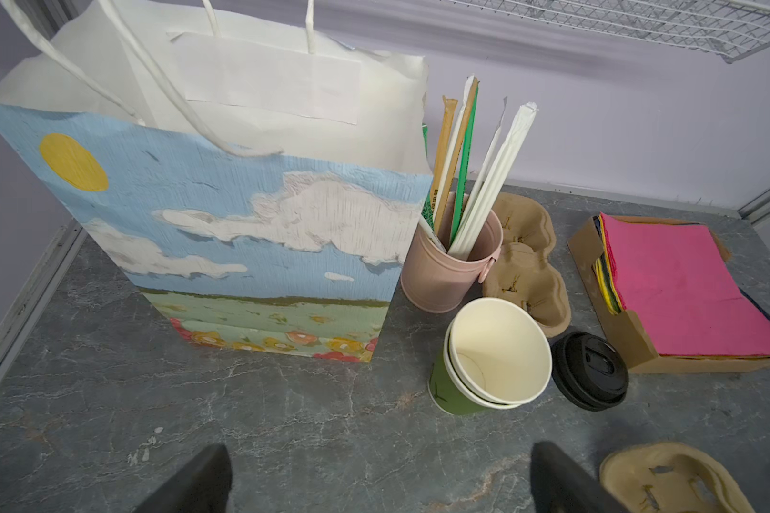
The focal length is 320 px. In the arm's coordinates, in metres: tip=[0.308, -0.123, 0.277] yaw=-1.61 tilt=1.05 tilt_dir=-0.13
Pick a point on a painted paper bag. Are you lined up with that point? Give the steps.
Painted paper bag: pixel (257, 222)
Spot straight below the gripper: (329, 496)
Offset right in the picture: about -0.060 m
Offset up in the picture: about 0.121 m
Picture right, in the arm's axes = (cos(yaw), sin(yaw)) = (cos(-1.61), sin(-1.61)) = (-0.039, -0.999)
Picture up, in the arm's axes = (-sin(yaw), cos(yaw)) = (0.999, -0.039)
Move = offset right * picture right + offset up * picture up = -0.060 * (-0.039, -0.999) + 0.121 * (0.999, -0.039) = (0.123, 0.055) m
New position = tip + move = (0.308, -0.123) + (0.123, 0.055) = (0.431, -0.068) m
Length of the move = sqrt(0.123^2 + 0.055^2) = 0.135 m
Lined up (within 0.02 m)? 0.135 >= 0.02, so no
